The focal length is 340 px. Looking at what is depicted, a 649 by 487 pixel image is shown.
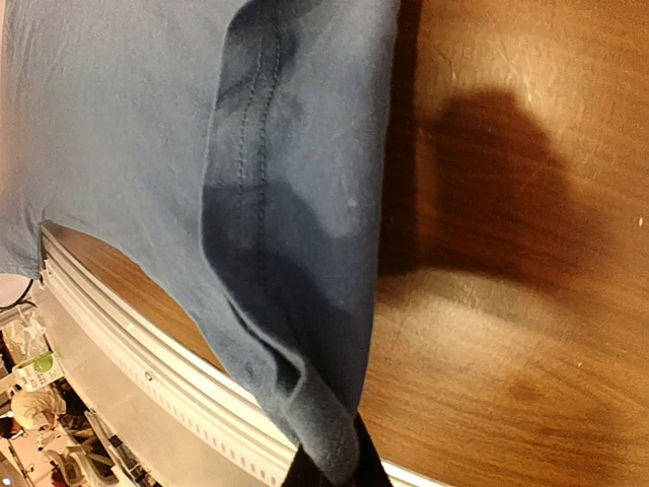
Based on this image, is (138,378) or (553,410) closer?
(553,410)

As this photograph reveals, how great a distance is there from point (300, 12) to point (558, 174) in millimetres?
106

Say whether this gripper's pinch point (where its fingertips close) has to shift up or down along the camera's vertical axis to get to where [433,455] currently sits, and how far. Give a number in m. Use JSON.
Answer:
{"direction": "down", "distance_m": 0.060}

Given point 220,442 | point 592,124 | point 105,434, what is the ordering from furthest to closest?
point 105,434 → point 220,442 → point 592,124

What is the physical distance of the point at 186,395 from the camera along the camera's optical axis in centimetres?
26.6

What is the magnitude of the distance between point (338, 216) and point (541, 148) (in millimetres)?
74

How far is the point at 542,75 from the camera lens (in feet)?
0.276

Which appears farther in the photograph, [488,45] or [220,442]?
[220,442]

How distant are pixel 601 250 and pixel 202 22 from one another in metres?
0.191

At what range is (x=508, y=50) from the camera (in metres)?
0.087

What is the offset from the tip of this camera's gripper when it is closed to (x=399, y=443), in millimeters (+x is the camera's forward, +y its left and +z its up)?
(71, -36, -56)

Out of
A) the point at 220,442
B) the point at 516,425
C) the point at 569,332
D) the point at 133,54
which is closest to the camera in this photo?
the point at 569,332

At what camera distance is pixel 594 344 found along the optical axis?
0.327 ft

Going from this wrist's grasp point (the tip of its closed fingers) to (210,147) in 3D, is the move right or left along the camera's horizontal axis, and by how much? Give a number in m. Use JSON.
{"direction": "left", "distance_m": 0.054}

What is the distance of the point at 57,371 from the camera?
68.6cm

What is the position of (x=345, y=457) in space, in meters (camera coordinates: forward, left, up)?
(0.066, -0.003, -0.047)

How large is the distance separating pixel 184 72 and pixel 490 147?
14.6 cm

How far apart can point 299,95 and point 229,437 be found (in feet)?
0.883

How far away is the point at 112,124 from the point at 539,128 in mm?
247

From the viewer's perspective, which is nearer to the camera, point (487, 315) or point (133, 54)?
point (487, 315)

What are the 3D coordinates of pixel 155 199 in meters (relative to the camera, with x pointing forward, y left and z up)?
(0.189, 0.105, 0.025)

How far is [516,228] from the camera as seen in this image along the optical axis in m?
0.104

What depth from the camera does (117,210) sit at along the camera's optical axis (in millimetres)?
222

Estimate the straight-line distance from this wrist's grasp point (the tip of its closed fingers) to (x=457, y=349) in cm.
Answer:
6.4

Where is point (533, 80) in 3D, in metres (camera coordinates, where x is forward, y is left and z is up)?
(0.086, -0.064, 0.050)

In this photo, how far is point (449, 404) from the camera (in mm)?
139

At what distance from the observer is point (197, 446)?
0.995 feet
